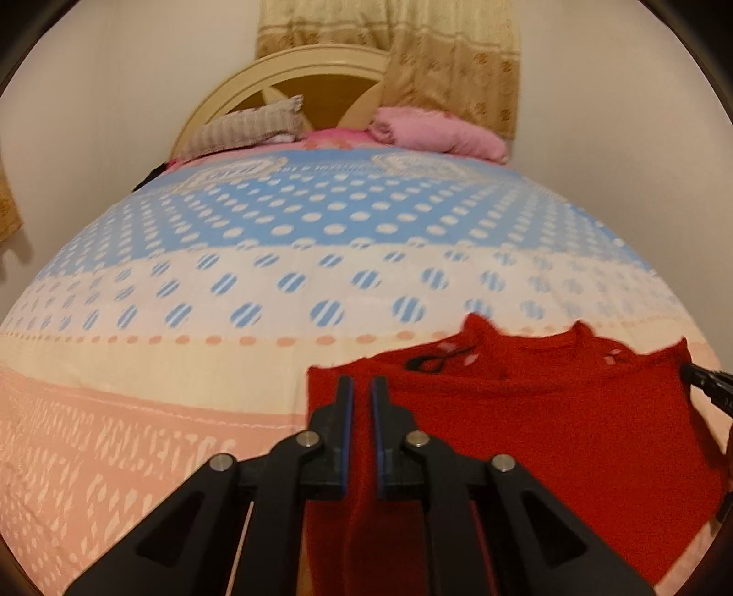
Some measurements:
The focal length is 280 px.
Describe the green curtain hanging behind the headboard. The curtain behind the headboard isn't green; it is cream and golden brown with a pattern.
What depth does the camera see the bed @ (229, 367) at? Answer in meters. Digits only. 0.199
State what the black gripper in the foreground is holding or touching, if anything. nothing clearly held; its jaws are in front of red fabric
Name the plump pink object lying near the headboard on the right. a pink pillow
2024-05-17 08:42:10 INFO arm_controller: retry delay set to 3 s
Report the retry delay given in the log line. The retry delay is 3 s.
